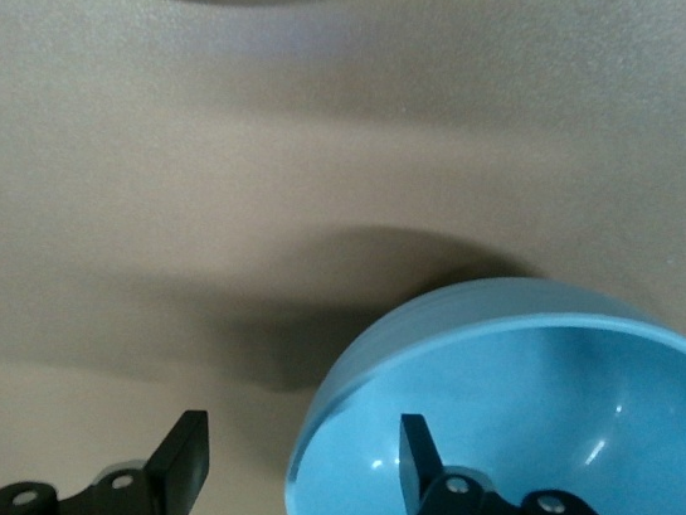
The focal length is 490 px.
Prompt: Looking at this photo, what's the depth of pixel (607,456) in cm? Return JSON.
Response: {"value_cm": 18.3}

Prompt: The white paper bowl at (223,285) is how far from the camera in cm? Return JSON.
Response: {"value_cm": null}

Prompt: distance from camera to the blue bowl at (533,426) in cm? Return JSON.
Response: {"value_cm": 19.5}

